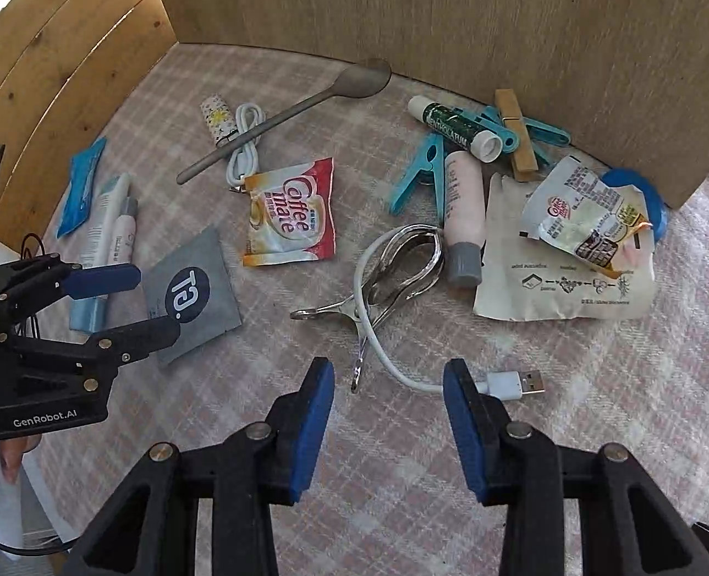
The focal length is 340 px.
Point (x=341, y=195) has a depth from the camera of 20 cm.
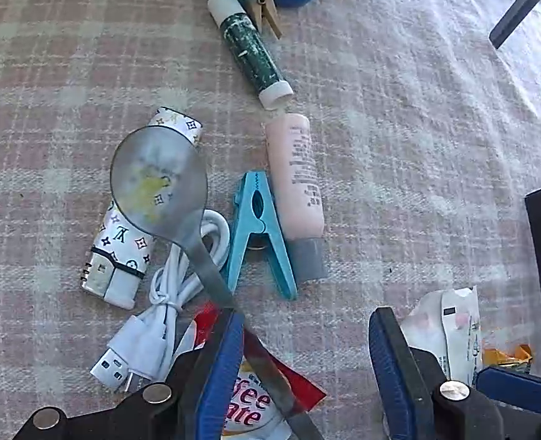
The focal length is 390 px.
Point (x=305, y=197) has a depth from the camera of 15 cm.
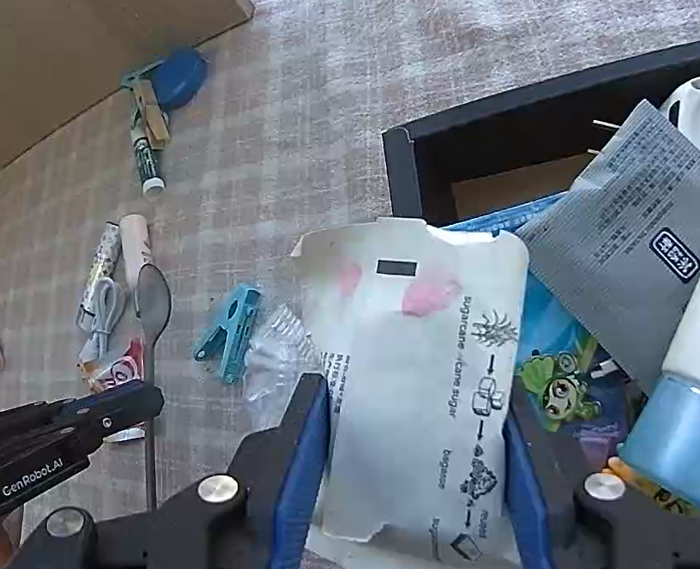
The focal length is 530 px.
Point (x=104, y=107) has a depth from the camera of 44 cm.
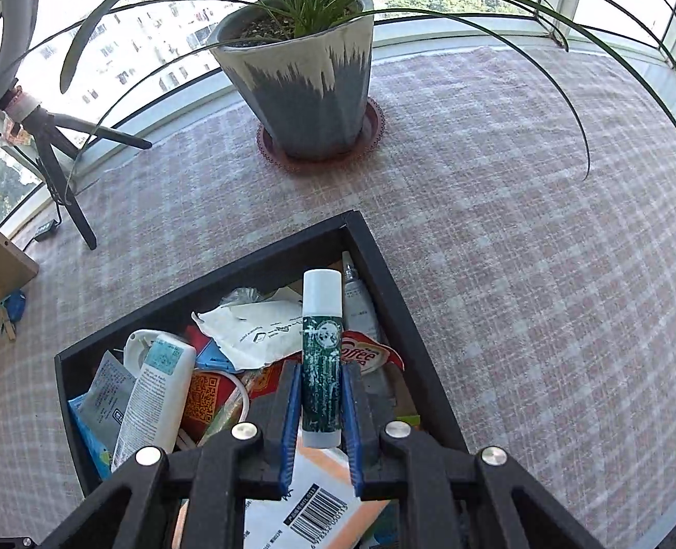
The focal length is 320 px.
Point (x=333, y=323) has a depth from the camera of 12 cm.
